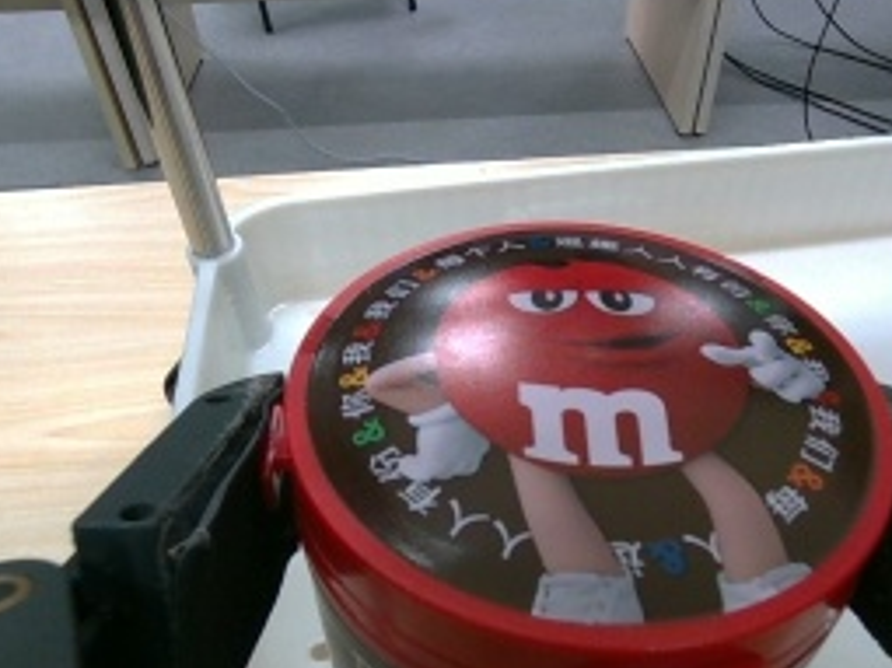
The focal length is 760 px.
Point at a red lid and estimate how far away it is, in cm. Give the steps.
Pixel: (589, 424)
Opposite edges: (293, 379), (857, 567)
Size in pixels = sqrt((857 - 293)^2 + (567 - 379)^2) = 595 px
Real size: about 5.6 cm
Distance from the camera = focal length * real size / size in pixels = 760 * 5.6 / 595 = 7.2 cm
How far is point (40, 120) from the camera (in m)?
1.666
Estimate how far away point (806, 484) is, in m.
0.071
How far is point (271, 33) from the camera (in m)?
1.975
